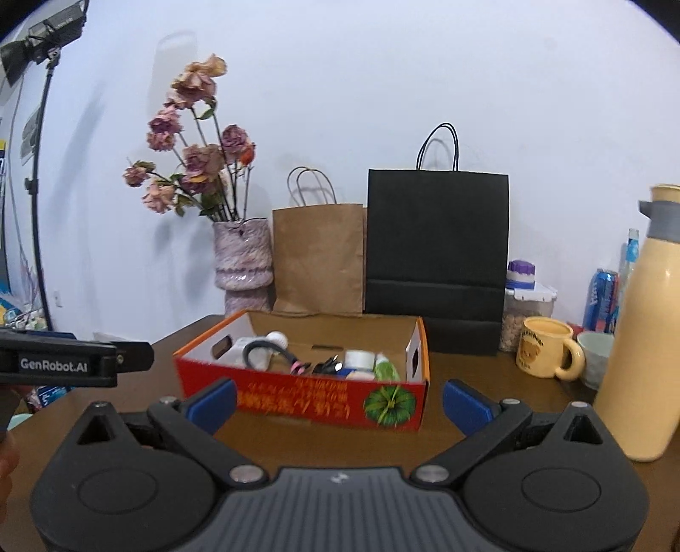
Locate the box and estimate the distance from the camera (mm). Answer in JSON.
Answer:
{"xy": [306, 397], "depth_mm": 355}

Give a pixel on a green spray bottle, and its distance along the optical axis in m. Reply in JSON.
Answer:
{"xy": [384, 369], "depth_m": 0.455}

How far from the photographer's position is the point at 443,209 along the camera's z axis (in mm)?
506

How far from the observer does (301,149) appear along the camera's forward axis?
64.6cm

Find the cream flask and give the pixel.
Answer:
(646,331)

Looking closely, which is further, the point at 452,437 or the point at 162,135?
the point at 162,135

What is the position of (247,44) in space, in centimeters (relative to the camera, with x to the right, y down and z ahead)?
(-24.9, -69.2, 59.0)

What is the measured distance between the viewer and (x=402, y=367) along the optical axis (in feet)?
1.666

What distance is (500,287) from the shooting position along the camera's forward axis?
1.652 feet

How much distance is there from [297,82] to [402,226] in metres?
0.443

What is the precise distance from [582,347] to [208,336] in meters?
0.593

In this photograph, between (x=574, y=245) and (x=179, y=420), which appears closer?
(x=179, y=420)

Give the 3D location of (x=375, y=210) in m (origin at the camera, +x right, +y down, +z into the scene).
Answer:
(0.059, -0.169, 0.541)

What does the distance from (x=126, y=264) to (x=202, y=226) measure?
0.394m

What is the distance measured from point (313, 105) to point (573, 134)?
23.19 inches

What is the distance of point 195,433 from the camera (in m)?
0.068

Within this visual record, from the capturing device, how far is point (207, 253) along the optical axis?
0.789 metres

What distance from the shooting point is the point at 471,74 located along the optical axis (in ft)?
1.626

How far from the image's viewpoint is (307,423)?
0.365 m

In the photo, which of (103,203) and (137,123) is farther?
(103,203)
